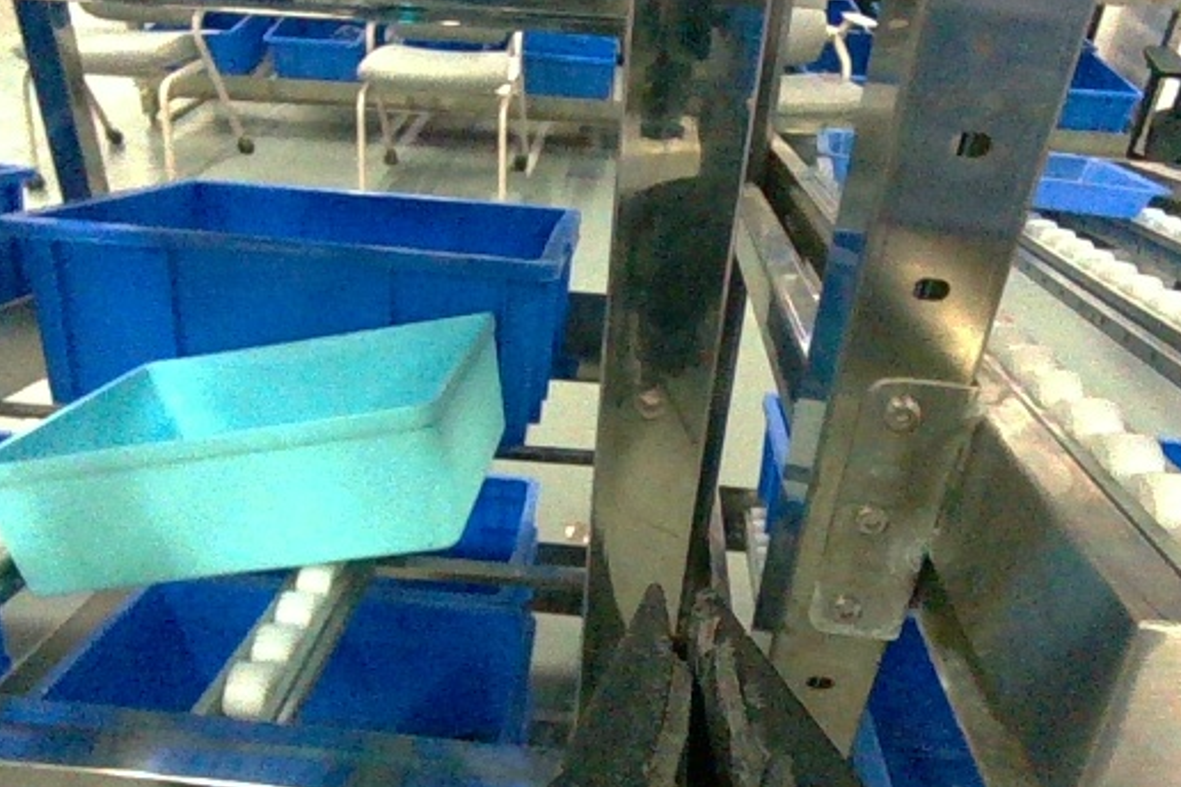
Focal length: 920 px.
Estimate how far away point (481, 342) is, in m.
0.684
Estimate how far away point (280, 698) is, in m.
0.503
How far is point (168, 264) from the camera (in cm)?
78.8
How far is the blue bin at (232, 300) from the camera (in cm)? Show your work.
Actual span ≈ 46.8 cm
Opposite edges: (30, 283), (561, 328)
Span in the image = √((561 − 30)² + (328 − 283)²) = 533 px
Distance = focal length × actual span / span in the image = 920 × 46.8 / 533 = 80.8 cm
